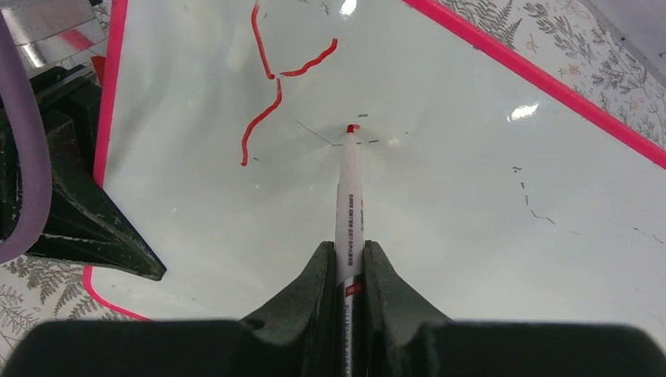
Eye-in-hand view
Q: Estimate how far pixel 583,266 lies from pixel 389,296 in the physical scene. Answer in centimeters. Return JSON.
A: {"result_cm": 17.2}
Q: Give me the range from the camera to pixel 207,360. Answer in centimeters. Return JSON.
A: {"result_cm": 3.2}
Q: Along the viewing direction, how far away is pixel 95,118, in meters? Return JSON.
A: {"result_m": 0.216}
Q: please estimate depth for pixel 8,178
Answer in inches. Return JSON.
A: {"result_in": 7.6}
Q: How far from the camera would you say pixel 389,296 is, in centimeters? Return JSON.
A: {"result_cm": 8.9}
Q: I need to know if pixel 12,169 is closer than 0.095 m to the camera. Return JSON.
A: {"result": false}
